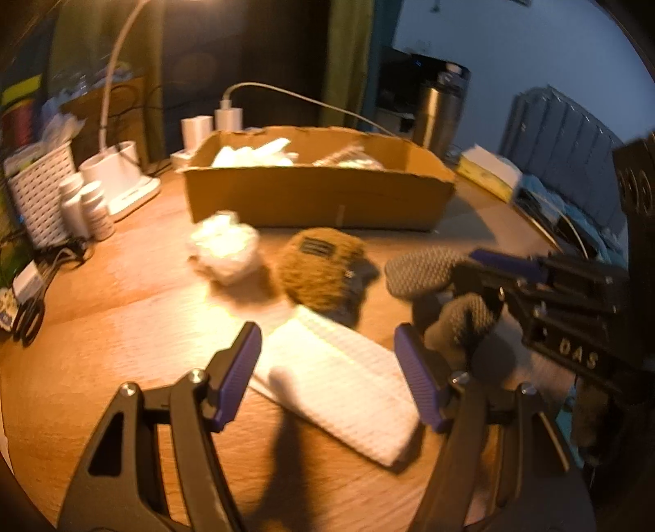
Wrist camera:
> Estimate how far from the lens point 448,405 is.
Around 6.5 cm.
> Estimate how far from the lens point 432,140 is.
Around 39.2 cm.
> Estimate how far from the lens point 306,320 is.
Around 15.5 cm.
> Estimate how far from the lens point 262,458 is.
Around 9.8 cm.
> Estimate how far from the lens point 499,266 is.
Around 13.6 cm.
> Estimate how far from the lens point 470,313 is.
Around 11.3 cm.
